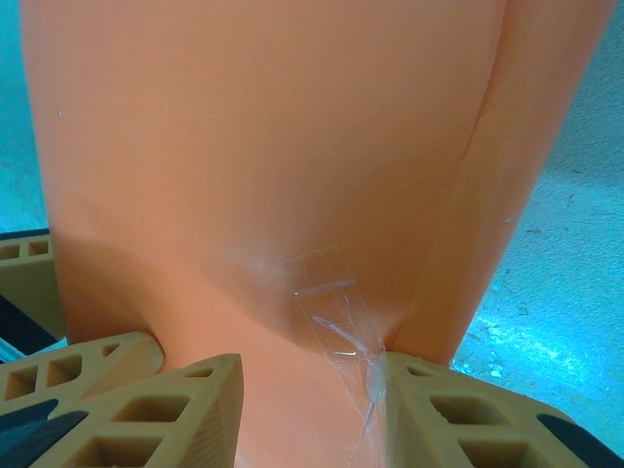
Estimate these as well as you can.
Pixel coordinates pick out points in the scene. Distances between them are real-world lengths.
The distance of the point at (312, 384) from the point at (567, 122) is about 110 millimeters.
The distance between the lens and the point at (236, 84) is 95 millimeters.
From the viewpoint of this photo, the point at (409, 50) is 78 millimeters away.
In this image, the depth of the point at (456, 239) is roughly 85 millimeters.
Taking depth into account, the point at (236, 84) and the point at (417, 312) are 72 millimeters apart.
Along the camera's viewing axis, the point at (567, 122) is 115 millimeters out.
From where the picture was taken, the point at (312, 384) is about 116 millimeters away.
Going straight from the point at (456, 239) to the point at (245, 276) covers 60 millimeters.
